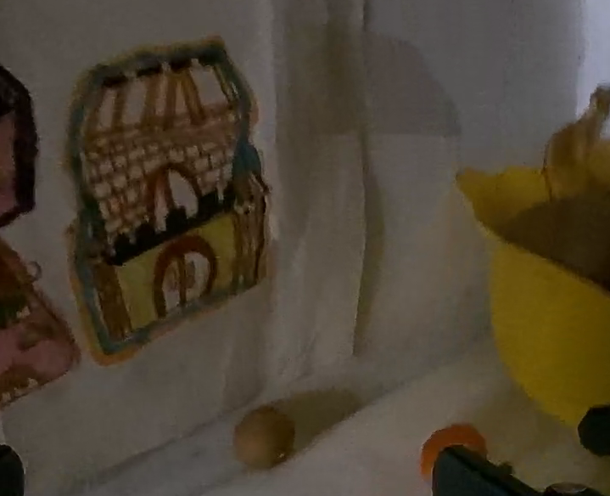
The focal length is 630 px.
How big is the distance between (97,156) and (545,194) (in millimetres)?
267

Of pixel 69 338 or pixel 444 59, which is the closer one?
pixel 69 338

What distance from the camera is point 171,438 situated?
0.825ft

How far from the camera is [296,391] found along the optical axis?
0.297m

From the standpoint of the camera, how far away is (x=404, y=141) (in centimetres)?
30.2

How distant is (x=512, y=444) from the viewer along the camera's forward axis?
0.287 meters

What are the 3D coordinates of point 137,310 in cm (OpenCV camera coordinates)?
(-5.9, 2.2, 21.9)

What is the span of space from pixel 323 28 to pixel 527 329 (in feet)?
0.514

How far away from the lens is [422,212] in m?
0.325

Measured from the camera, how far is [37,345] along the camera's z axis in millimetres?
195

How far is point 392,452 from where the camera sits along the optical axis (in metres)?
0.287

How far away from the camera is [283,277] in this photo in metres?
0.267

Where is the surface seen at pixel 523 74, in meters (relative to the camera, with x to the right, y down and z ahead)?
(0.132, -0.104, 0.358)

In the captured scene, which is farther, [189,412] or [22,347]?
[189,412]

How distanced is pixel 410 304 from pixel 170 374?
5.84 inches

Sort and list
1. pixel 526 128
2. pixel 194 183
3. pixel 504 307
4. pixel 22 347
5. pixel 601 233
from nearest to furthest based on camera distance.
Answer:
pixel 22 347, pixel 194 183, pixel 601 233, pixel 504 307, pixel 526 128
